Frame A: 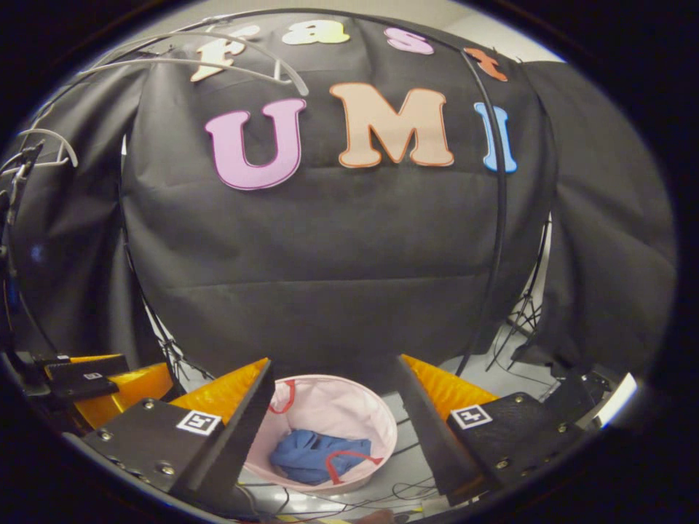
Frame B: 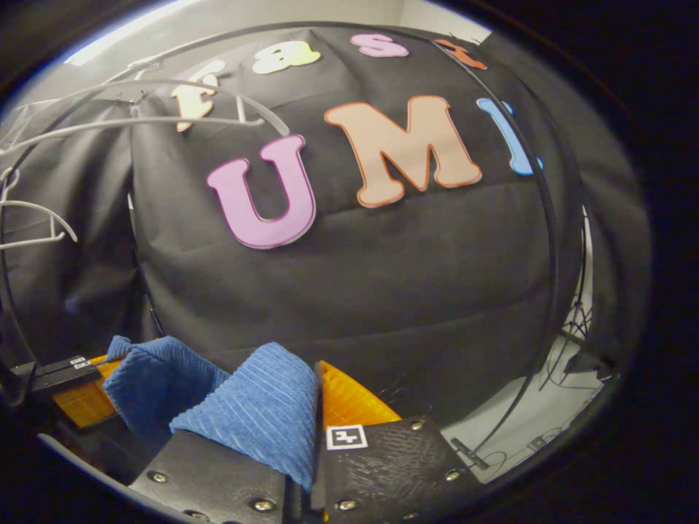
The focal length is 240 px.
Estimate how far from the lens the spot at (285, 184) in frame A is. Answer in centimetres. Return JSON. {"answer_cm": 58}
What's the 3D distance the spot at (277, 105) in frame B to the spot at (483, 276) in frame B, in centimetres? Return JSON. {"answer_cm": 76}
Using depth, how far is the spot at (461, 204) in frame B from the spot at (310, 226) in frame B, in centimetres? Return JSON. {"answer_cm": 38}
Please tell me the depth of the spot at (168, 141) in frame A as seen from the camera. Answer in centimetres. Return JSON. {"answer_cm": 46}
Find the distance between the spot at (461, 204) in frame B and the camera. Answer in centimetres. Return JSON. {"answer_cm": 52}
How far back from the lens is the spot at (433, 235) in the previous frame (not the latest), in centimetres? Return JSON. {"answer_cm": 67}
